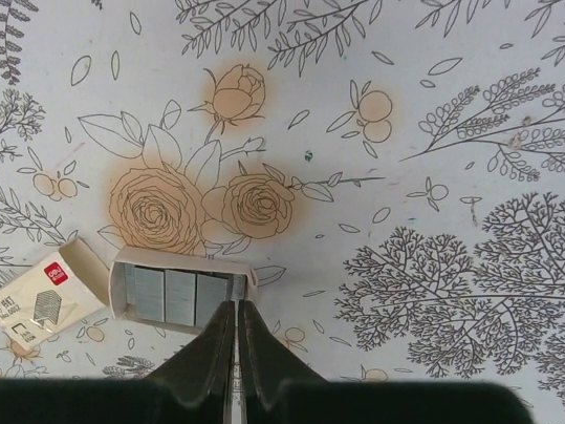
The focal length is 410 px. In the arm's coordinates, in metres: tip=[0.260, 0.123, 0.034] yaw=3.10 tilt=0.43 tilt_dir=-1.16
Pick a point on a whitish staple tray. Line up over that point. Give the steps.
Whitish staple tray: pixel (179, 291)
Going straight down, the gripper lands at: (244, 288)
Gap right in the picture ≈ -0.025 m
Gap up in the picture ≈ -0.003 m
Picture right, in the arm's axes = (cos(yaw), sin(yaw)) = (cos(3.10), sin(3.10)) = (-0.999, 0.042)
Picture up, in the arm's axes = (-sin(yaw), cos(yaw)) = (-0.042, -0.999)
Move = gap right × picture right + gap up × picture up = -0.025 × (-0.999, 0.042) + (-0.003) × (-0.042, -0.999) = (0.025, 0.002) m
New position = tip + move = (0.260, 0.123) + (0.025, 0.002) = (0.285, 0.125) m
Distance to move = √(0.025² + 0.002²) = 0.025 m
Lined up already (within 0.02 m)? 0.025 ≥ 0.02, so no
